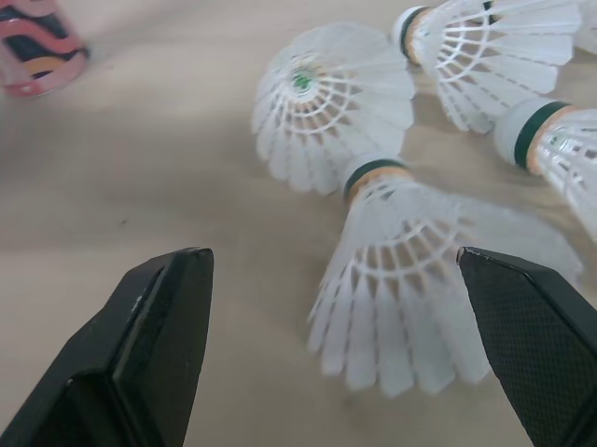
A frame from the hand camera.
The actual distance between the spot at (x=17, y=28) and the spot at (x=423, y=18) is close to 0.25 meters.
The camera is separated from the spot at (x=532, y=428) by 0.07 meters.
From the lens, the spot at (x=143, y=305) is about 0.06 meters away.
